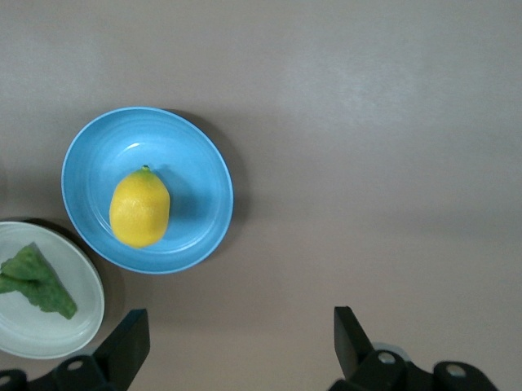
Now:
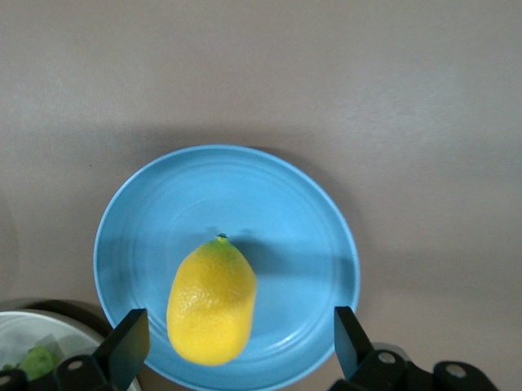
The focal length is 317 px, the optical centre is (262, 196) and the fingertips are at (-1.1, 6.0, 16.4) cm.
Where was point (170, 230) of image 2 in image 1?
[114, 166]
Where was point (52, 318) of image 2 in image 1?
[36, 226]
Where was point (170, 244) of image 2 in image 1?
[114, 175]
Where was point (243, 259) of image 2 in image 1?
[159, 181]
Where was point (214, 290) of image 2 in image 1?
[137, 196]
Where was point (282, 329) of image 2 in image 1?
[184, 237]
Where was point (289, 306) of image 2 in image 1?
[191, 224]
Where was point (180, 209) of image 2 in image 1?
[120, 151]
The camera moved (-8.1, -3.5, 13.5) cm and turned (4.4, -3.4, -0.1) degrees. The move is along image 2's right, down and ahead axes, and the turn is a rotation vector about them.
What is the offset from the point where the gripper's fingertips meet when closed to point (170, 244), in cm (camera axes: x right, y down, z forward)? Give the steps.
Same point in image 1: (114, 175)
Lens distortion: small
Without the rotation = (114, 175) rotated by (-4.4, 3.4, 0.1) degrees = (137, 199)
Shift in y = 199 − 244 = -45 px
Pixels from centre = 199 − 196 = 3 px
Depth = (focal length × move down − pixels from centre × move ahead) / shift = (317 × (-3.5) − 3 × 13.5) / (-45) = (-1109.5 − 40.5) / (-45) = -1150 / (-45) = 25.6 cm
Right of the camera = (x − centre x) × depth / focal length = (170 − 262) × 25.6 / 317 = -7.4 cm
Down from the camera = (y − centre y) × depth / focal length = (244 − 196) × 25.6 / 317 = 3.9 cm
From the fingertips = (right, down, depth) − fingertips = (-7.4, 3.9, 25.6) − (-1.1, 6.0, 16.4) = (-6.3, -2.1, 9.2) cm
Between the fingers? no
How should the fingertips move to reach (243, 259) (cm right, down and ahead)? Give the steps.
Same point in image 1: (159, 181)
Lens distortion: small
Without the rotation = (159, 181) rotated by (-4.4, 3.4, 0.1) degrees = (180, 205)
Shift in x = 180 − 243 = -63 px
Pixels from centre = 180 − 262 = -82 px
Depth = (focal length × move right − pixels from centre × move ahead) / shift = (317 × (-8.1) − (-82) × 13.5) / (-63) = (-2567.7 − (-1107)) / (-63) = -1460.7 / (-63) = 23.2 cm
Right of the camera = (x − centre x) × depth / focal length = (243 − 262) × 23.2 / 317 = -1.4 cm
Down from the camera = (y − centre y) × depth / focal length = (259 − 196) × 23.2 / 317 = 4.6 cm
From the fingertips = (right, down, depth) − fingertips = (-1.4, 4.6, 23.2) − (-1.1, 6.0, 16.4) = (-0.3, -1.4, 6.8) cm
Between the fingers? no
